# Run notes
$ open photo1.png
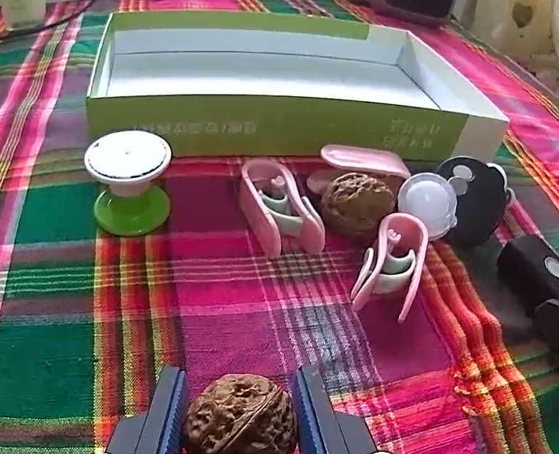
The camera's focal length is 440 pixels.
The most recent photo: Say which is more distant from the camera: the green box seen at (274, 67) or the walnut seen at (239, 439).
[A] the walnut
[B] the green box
B

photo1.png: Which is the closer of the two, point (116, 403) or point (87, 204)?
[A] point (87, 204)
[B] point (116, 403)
B

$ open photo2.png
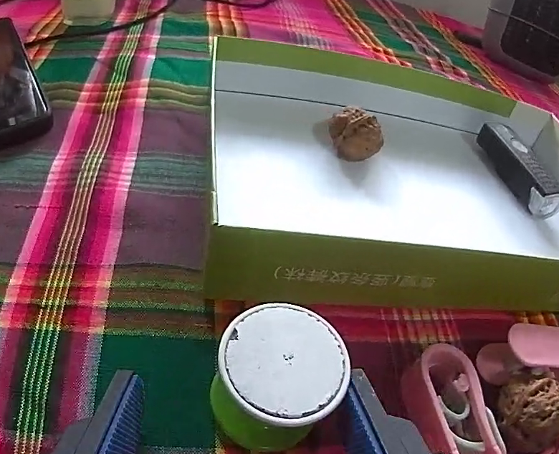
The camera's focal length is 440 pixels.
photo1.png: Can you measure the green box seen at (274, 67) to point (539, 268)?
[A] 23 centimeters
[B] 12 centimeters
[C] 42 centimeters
A

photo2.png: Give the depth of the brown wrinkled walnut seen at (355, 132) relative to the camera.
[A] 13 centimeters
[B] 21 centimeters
B

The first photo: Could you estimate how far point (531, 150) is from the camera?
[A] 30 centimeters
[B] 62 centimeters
A

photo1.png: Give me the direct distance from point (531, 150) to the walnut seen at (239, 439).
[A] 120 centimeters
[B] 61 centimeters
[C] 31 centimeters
C

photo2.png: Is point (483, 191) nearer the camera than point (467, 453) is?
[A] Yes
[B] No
B

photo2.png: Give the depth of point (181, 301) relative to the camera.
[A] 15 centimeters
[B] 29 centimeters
A

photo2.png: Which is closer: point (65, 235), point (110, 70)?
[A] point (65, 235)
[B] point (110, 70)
A

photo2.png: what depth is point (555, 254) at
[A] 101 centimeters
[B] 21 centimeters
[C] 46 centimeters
B

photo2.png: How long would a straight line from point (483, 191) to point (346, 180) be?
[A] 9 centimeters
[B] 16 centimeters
A

